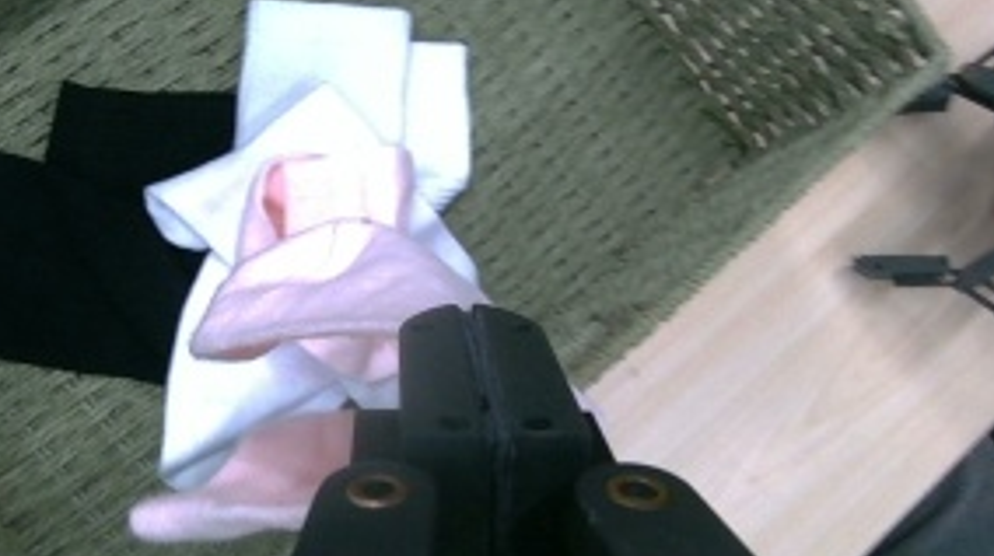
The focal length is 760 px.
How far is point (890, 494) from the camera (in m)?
0.389
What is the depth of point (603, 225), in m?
0.362
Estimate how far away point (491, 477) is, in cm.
8.2
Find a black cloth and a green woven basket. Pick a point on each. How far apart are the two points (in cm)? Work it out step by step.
Black cloth: pixel (29, 271), depth ≈ 30.0 cm
Green woven basket: pixel (705, 50), depth ≈ 35.9 cm
Gap across the image ≈ 31.2 cm
Depth gap = 35.9 − 30.0 = 5.9 cm
Distance = √(gap across the image² + depth gap²) = √(31.2² + 5.9²) = 31.8 cm
